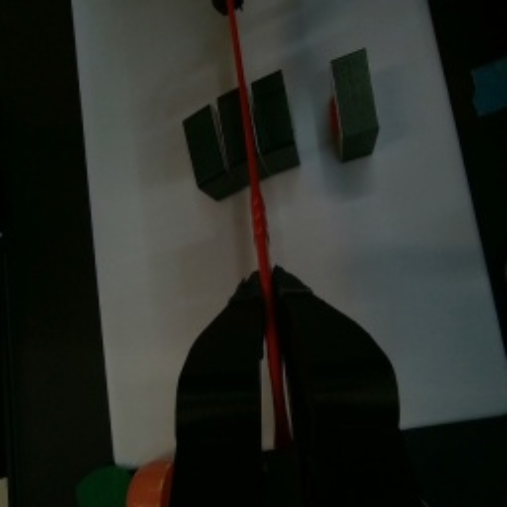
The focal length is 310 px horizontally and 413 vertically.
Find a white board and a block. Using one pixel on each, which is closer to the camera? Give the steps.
White board: at (389, 238), depth ≈ 20.1 cm
Block: at (355, 101), depth ≈ 17.5 cm
Compare the depths: 17.5 < 20.1
Closer: block
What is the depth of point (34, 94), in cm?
27.6
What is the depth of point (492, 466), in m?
0.180
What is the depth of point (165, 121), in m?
0.244
